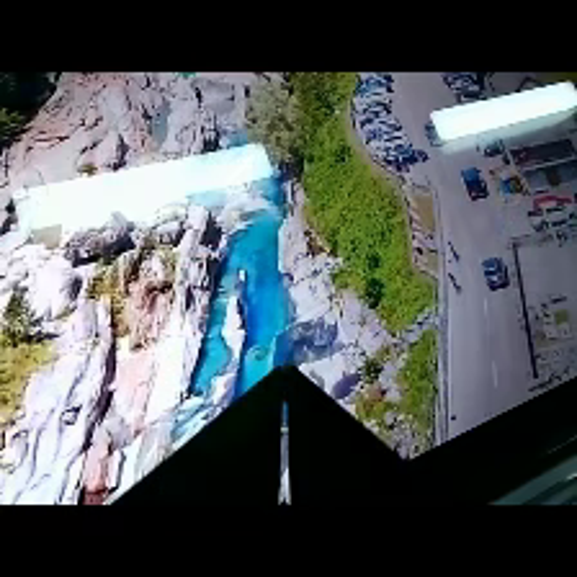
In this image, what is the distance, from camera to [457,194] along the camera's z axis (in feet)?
1.817

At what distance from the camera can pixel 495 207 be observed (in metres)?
0.554

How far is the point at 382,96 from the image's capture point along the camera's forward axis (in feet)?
1.937

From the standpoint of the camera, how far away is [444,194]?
55.1 cm
